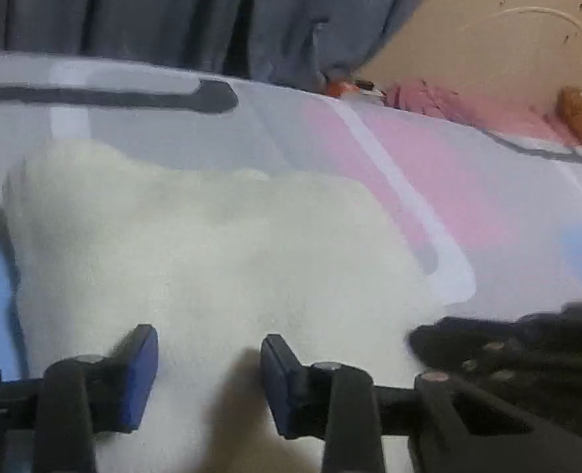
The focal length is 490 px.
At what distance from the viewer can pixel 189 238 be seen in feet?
0.59

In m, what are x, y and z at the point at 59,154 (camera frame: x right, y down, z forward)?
(-0.089, -0.032, 0.173)

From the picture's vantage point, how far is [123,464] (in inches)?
4.89

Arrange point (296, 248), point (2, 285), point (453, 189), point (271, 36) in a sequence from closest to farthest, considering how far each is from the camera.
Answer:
point (2, 285) → point (296, 248) → point (453, 189) → point (271, 36)

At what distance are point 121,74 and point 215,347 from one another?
25.2cm

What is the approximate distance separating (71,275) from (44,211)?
0.03m

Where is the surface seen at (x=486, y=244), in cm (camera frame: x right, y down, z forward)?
(14.3, 0.6, 33.6)

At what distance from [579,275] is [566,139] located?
1723 millimetres

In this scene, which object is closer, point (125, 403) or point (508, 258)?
point (125, 403)

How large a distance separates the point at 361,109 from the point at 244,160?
0.18 metres

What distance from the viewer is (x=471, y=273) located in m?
0.30

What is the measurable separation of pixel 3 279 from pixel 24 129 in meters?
0.11

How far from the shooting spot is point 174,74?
35.9 centimetres

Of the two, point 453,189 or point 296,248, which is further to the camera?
point 453,189

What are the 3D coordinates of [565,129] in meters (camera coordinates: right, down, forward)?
(1.214, -0.448, 1.863)

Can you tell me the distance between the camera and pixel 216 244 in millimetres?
184

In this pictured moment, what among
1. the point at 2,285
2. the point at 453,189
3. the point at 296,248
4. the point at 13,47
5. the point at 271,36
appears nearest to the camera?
the point at 2,285

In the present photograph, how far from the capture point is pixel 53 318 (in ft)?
0.47

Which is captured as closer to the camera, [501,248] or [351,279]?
[351,279]

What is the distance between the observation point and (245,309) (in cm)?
17.2

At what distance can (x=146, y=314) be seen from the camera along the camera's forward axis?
154mm

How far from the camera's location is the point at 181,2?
44.38 inches

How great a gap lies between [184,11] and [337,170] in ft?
3.36
